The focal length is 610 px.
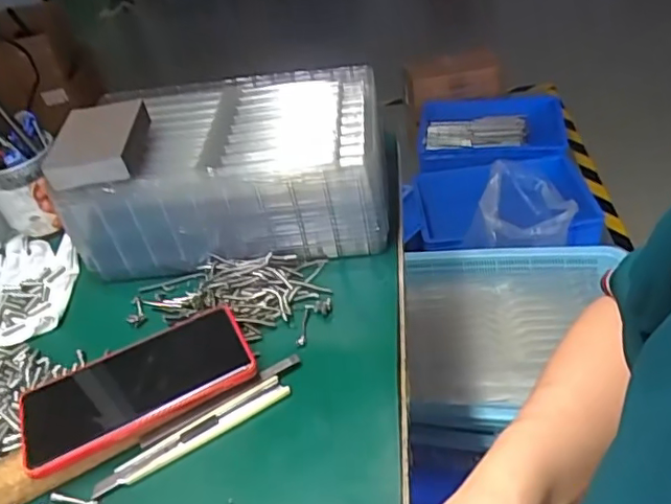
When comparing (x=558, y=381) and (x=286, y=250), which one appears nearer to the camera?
(x=558, y=381)

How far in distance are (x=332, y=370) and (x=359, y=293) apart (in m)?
0.085

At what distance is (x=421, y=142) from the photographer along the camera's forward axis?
1.698 m

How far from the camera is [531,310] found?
812 mm

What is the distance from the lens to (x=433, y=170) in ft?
5.105

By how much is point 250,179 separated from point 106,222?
0.132 metres

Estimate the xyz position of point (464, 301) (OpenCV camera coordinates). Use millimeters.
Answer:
(179, 69, 847)

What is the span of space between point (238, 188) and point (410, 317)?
1.266 feet

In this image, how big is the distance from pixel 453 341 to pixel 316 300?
0.338 meters

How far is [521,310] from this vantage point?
817 millimetres

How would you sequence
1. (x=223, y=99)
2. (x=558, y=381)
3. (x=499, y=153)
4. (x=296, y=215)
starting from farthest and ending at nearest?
1. (x=499, y=153)
2. (x=223, y=99)
3. (x=296, y=215)
4. (x=558, y=381)

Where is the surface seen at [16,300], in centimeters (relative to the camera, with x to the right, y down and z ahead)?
(-28.8, 4.4, 55.1)

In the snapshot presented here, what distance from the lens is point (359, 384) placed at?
0.440 metres

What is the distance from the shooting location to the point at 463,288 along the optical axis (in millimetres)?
868

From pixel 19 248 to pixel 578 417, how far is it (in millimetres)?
512

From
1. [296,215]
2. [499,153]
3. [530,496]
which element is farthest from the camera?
[499,153]

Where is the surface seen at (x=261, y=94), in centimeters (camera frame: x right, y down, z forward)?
(-7.1, -15.1, 58.7)

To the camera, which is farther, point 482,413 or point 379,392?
point 482,413

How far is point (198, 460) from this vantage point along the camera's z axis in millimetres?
406

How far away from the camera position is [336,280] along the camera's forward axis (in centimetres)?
52.6

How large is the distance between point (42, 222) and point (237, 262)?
0.228m

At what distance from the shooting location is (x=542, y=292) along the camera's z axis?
0.829 m

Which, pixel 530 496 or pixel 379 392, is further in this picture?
pixel 379 392
